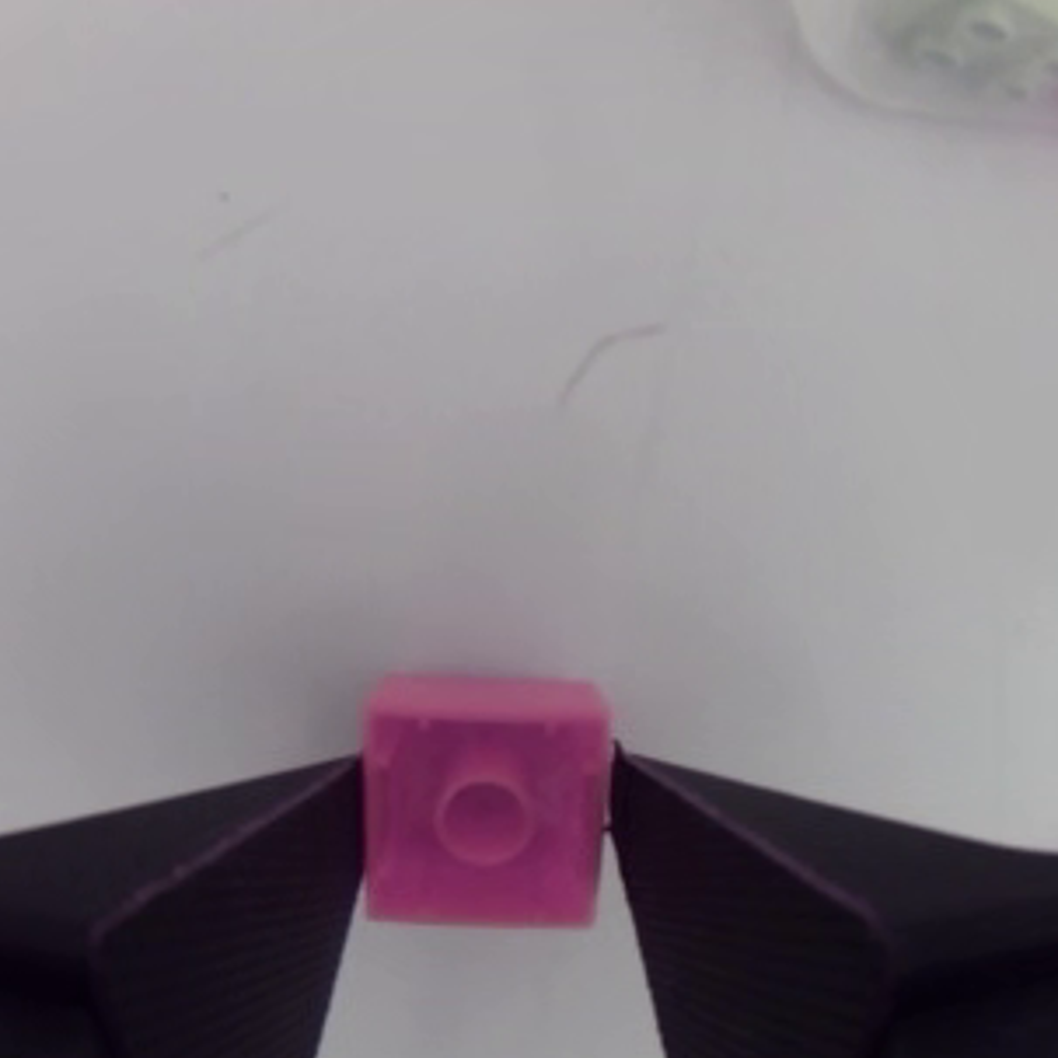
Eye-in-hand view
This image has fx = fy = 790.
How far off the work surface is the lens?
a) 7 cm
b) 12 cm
b

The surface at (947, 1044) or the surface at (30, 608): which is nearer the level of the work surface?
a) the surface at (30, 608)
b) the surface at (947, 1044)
a

